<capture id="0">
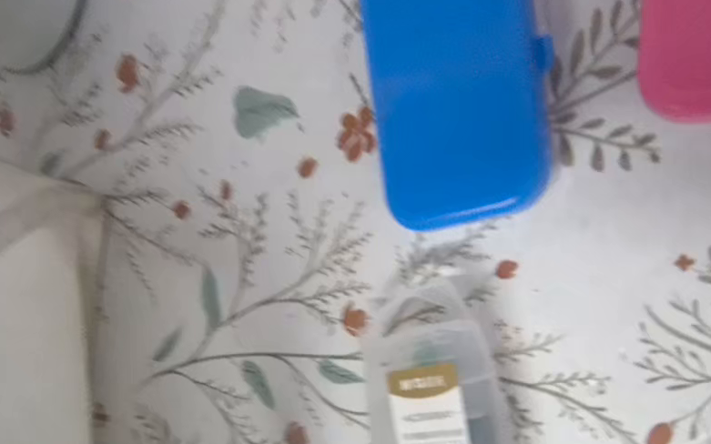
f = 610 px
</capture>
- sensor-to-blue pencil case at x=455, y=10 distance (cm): 19
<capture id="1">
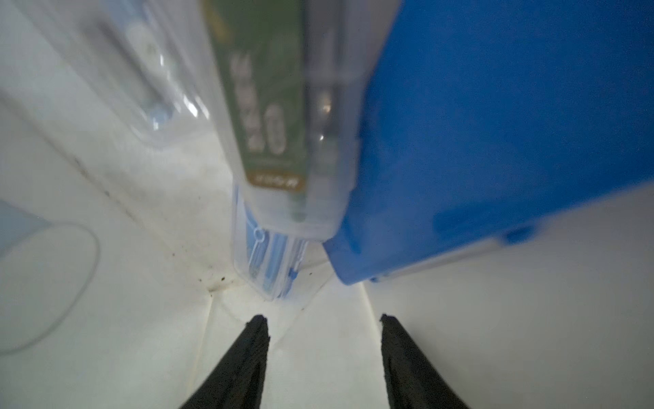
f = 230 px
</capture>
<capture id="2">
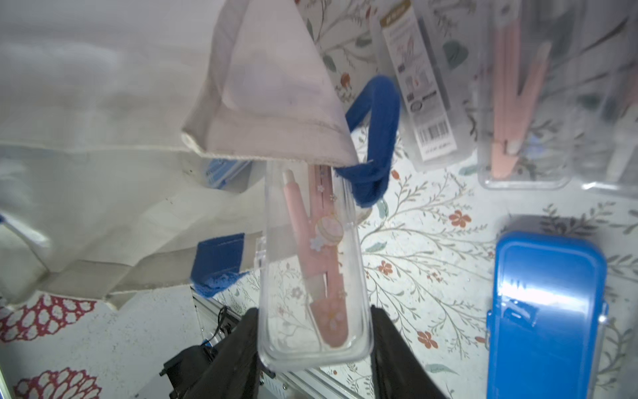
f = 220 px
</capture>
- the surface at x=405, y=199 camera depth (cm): 21
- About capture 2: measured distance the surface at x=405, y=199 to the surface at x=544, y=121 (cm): 10
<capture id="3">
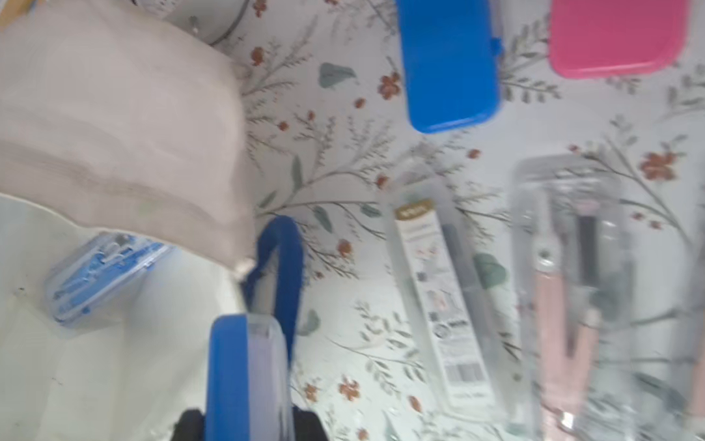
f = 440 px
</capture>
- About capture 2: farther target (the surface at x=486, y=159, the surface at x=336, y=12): surface at x=336, y=12
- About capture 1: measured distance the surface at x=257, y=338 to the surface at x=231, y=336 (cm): 10
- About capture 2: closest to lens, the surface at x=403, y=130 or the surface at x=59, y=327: surface at x=403, y=130
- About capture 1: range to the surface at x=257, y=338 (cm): 8
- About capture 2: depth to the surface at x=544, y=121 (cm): 14
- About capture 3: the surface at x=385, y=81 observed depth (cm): 31
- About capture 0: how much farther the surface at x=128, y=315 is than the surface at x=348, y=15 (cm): 6
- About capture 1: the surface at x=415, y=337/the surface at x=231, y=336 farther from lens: surface at x=231, y=336
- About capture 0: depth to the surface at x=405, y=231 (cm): 21
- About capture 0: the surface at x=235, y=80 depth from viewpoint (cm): 25
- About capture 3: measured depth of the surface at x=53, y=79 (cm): 19
